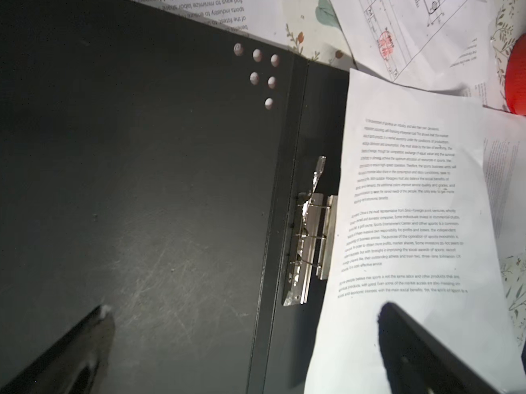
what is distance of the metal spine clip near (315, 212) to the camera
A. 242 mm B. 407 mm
A. 242 mm

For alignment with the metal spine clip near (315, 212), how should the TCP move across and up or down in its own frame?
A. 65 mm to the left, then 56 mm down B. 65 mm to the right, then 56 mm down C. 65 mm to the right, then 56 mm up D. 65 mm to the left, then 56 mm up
B. 65 mm to the right, then 56 mm down

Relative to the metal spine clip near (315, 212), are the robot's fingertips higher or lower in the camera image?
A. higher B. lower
B. lower

